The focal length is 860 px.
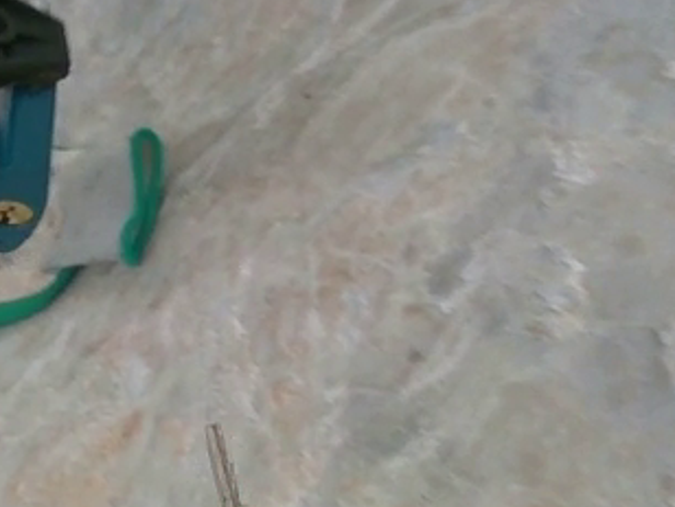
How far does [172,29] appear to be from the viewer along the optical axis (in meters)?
0.501

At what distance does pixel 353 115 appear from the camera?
1.168 ft

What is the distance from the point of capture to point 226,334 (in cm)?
33.6

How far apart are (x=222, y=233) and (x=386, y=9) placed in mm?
119

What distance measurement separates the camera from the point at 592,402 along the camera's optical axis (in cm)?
23.2

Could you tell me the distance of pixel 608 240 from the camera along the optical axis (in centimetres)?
25.6

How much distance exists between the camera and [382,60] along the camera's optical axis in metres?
0.364

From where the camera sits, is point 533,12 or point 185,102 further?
point 185,102

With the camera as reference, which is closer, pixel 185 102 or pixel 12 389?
pixel 12 389

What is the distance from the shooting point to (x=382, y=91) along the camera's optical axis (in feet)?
1.159

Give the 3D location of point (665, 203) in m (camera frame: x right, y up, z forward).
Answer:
(0.091, 0.014, 0.251)

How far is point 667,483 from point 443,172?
13.6 centimetres

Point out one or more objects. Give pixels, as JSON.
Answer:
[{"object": "key", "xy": [222, 477]}]

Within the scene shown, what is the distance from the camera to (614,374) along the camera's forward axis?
23.3cm

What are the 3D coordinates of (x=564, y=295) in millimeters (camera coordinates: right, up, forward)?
(65, -12, 255)

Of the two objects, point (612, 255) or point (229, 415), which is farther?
point (229, 415)

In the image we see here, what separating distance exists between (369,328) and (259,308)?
0.187ft

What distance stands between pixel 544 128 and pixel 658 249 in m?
0.065
